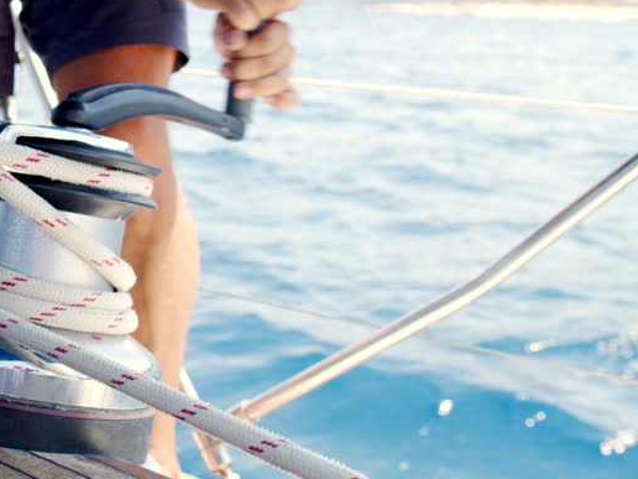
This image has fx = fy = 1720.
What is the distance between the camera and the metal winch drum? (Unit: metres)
Approximately 1.46 m.
